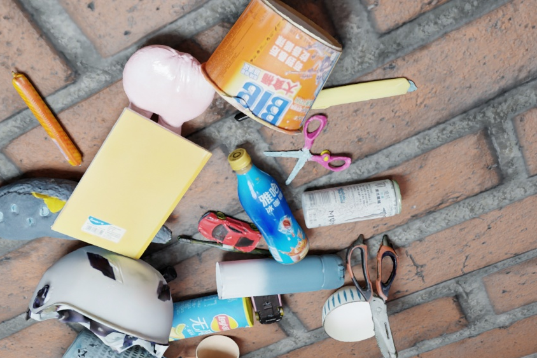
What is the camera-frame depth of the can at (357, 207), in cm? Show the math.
Edge pixels: (302, 210), (401, 195)
Physical size across the line of sight: about 15.5 cm
Apparent size = sqrt((401 - 302)^2 + (210 - 195)^2) = 100 px
Focal length: about 580 px
Distance = focal length * physical size / apparent size = 580 * 15.5 / 100 = 89.9 cm
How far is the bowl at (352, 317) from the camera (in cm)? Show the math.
Edge pixels: (348, 285), (348, 342)
Physical size across the line of sight: about 10.4 cm
Apparent size = 342 - 285 = 57 px
Distance = focal length * physical size / apparent size = 580 * 10.4 / 57 = 105.8 cm
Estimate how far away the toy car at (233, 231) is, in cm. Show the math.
Edge pixels: (200, 219), (258, 242)
Physical size across the line of sight: about 10.4 cm
Apparent size = sqrt((258 - 200)^2 + (242 - 219)^2) = 62 px
Distance = focal length * physical size / apparent size = 580 * 10.4 / 62 = 97.3 cm
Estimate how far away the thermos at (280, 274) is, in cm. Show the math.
Edge pixels: (216, 281), (344, 270)
Physical size across the line of sight: about 21.8 cm
Apparent size = sqrt((344 - 216)^2 + (281 - 270)^2) = 128 px
Distance = focal length * physical size / apparent size = 580 * 21.8 / 128 = 98.8 cm
